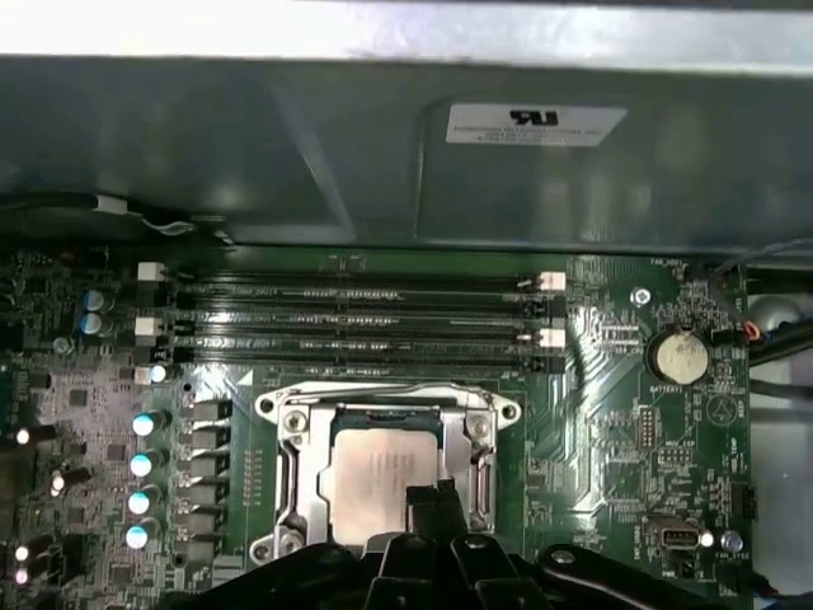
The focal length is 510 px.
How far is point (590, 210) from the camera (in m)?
0.148
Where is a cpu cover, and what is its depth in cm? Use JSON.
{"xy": [295, 477], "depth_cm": 19.0}
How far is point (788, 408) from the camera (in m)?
0.212
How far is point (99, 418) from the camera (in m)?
0.195
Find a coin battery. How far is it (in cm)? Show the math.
Location: (676, 357)
Edge pixels: (656, 335), (699, 378)
Span in the image = sqrt((699 - 656)**2 + (378 - 335)**2) = 61 px
Actual span ~ 2.3 cm
Depth = focal length * actual span / span in the image = 510 * 2.3 / 61 = 19.2 cm
